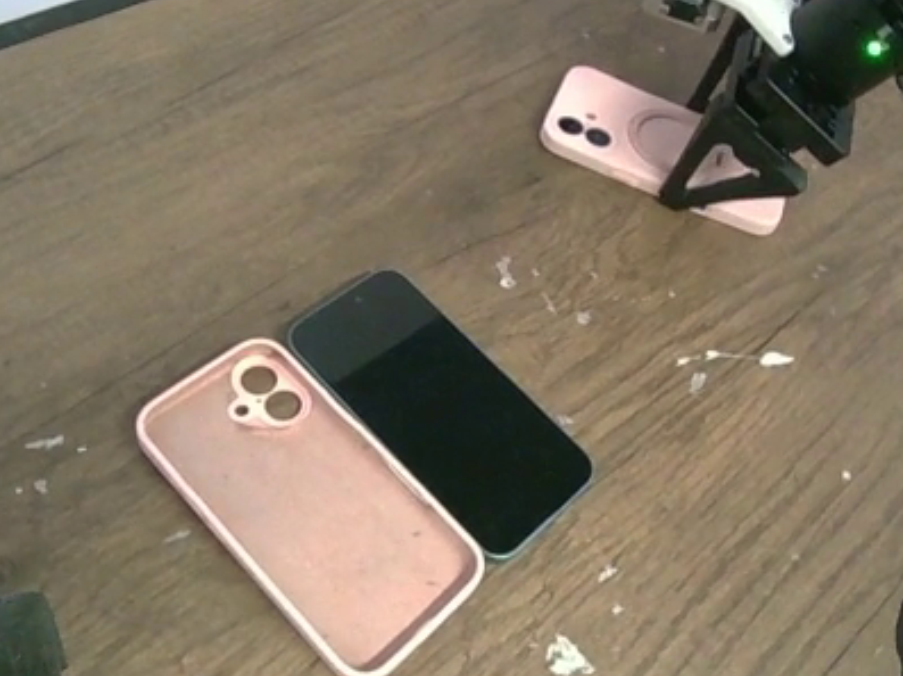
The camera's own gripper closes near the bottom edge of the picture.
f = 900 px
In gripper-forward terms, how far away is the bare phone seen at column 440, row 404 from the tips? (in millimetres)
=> 288 millimetres or so.
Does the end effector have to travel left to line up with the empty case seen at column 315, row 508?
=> Yes
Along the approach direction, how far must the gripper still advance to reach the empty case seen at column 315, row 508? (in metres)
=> 0.238 metres.
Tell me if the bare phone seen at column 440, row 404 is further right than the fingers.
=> No
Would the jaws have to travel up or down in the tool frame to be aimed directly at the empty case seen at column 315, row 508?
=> In gripper coordinates, pointing straight at the empty case seen at column 315, row 508 requires the gripper to move down.
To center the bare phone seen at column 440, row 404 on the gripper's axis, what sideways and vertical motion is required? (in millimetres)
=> It's 15 millimetres to the left and 137 millimetres down in the gripper's frame.
